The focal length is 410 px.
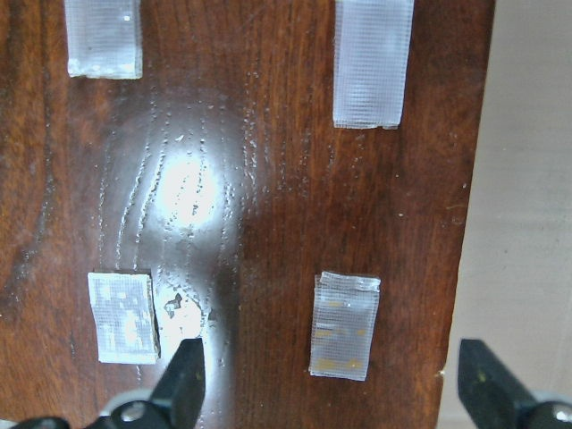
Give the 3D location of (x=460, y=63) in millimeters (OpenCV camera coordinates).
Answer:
(79, -70, 189)

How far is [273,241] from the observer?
0.211m

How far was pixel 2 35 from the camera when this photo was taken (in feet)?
0.624

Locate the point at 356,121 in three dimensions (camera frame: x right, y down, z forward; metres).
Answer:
(0.032, -0.044, 0.195)

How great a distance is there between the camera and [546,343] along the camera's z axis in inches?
17.83

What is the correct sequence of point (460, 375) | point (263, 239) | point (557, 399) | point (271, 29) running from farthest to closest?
point (557, 399)
point (263, 239)
point (271, 29)
point (460, 375)

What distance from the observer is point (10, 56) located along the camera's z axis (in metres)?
0.192

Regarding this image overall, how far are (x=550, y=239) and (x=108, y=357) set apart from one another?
0.422 meters

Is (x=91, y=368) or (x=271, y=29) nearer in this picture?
(x=271, y=29)

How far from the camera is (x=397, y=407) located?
233mm

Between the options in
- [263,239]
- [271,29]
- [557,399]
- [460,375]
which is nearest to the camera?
[460,375]

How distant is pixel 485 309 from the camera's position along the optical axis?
44.5cm

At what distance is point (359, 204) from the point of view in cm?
20.5

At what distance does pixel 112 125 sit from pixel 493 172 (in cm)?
35.7

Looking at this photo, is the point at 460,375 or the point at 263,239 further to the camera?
the point at 263,239

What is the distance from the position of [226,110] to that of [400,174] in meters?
0.089

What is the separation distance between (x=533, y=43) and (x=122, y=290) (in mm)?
404

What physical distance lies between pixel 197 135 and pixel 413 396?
0.598 feet

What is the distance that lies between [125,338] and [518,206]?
382mm

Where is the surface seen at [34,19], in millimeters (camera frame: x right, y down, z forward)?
(-116, -90, 188)

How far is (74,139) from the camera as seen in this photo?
20.0 centimetres

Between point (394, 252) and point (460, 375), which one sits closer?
point (460, 375)

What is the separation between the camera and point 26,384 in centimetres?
23.3
